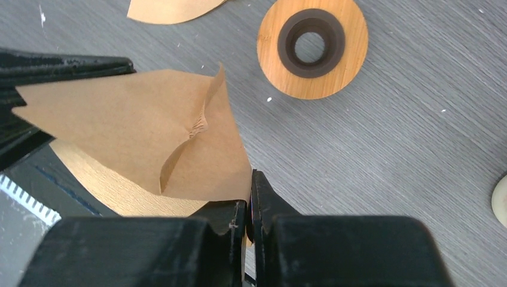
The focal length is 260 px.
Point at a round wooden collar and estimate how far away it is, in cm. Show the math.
Pixel: (308, 81)
Endpoints: (257, 49), (366, 49)
Size in pixels = 366 − 257 = 109 px
Real size ≈ 9.9 cm
Distance from the camera = focal length × real size ÷ size in pixels = 260 × 9.9 ÷ 109 = 23.6 cm
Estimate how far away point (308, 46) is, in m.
0.259
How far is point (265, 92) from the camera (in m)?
0.276
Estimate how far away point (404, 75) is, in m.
0.252
